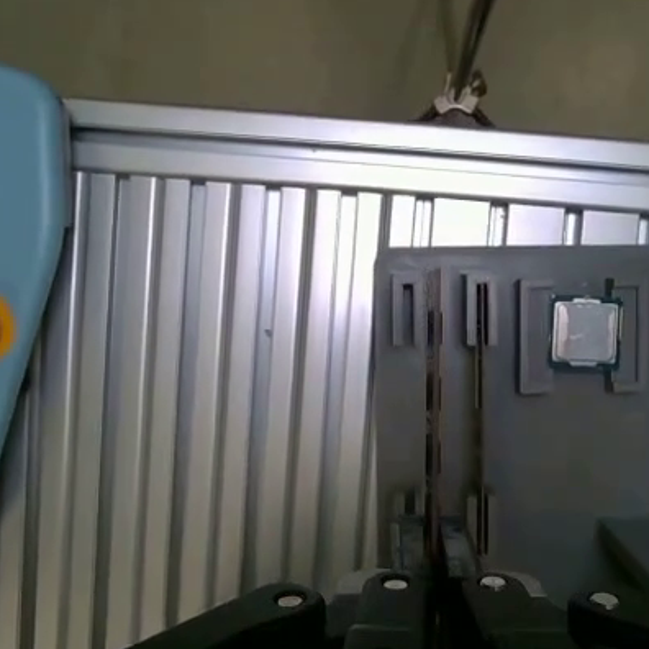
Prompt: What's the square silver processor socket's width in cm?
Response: The width of the square silver processor socket is 3.4 cm.

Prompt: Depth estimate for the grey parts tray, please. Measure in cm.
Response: Measured from the camera, the grey parts tray is 33.7 cm away.

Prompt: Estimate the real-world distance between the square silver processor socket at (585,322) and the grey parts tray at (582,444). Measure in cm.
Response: The square silver processor socket at (585,322) and the grey parts tray at (582,444) are 6.6 cm apart.

